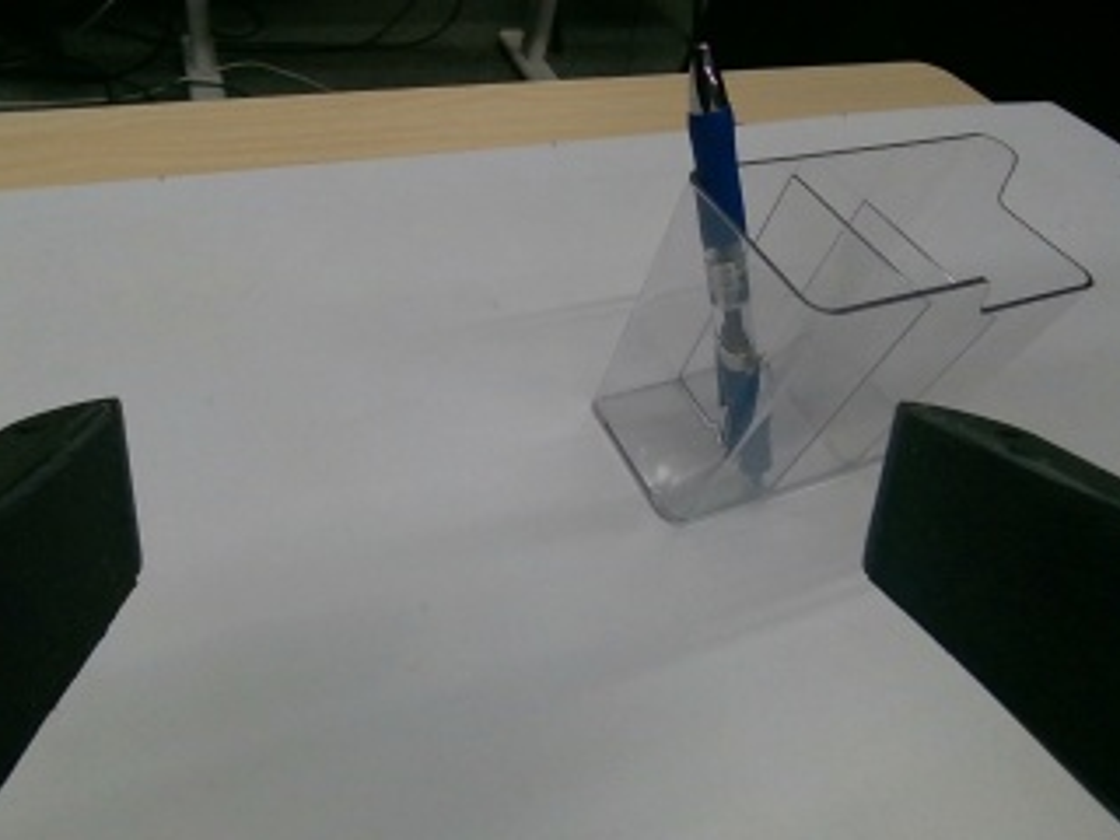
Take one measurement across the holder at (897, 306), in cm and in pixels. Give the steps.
Physical span: about 15.7 cm
Opposite edges: (610, 430), (1006, 185)
Span in pixels = sqrt((1006 - 610)^2 + (430 - 185)^2) = 466 px
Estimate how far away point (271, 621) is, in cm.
22.1
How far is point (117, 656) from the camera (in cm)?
20.9
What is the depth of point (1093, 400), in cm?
33.6
